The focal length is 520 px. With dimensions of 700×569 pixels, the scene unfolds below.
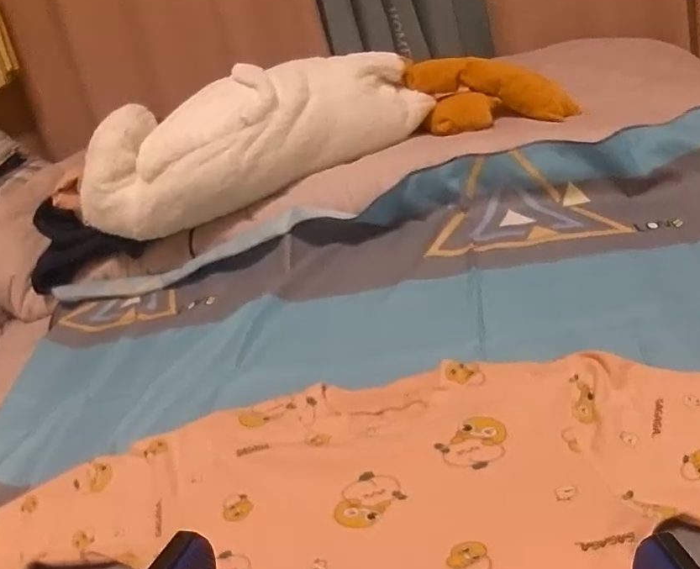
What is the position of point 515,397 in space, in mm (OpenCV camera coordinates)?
(119, 80, 355)

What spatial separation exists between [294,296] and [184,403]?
180mm

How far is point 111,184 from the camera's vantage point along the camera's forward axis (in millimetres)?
713

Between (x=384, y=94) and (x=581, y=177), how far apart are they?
0.334 meters

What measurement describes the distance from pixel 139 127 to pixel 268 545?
0.684 m

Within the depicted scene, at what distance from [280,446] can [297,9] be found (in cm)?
127.8

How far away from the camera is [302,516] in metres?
0.328

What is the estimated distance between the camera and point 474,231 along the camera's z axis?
61.2 centimetres

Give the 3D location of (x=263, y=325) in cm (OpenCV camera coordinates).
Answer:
(-9.5, 4.3, 56.4)

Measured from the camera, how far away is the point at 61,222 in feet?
2.601

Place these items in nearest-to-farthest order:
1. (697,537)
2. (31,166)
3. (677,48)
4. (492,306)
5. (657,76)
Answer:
(697,537) → (492,306) → (657,76) → (677,48) → (31,166)

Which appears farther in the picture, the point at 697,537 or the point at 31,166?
the point at 31,166

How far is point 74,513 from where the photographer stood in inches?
15.64

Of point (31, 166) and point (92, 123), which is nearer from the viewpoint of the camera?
point (31, 166)

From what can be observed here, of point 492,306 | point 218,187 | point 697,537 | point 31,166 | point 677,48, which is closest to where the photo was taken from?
point 697,537

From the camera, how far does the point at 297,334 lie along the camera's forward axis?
533mm

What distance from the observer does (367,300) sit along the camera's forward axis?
54.9 centimetres

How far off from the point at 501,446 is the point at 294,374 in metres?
0.217

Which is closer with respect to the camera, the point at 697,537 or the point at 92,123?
the point at 697,537

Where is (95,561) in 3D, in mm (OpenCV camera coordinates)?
(-214, 205, 337)

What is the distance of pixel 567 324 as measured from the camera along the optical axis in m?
0.422

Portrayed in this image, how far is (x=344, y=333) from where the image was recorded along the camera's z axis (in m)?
0.510

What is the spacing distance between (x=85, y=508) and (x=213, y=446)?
0.143 m
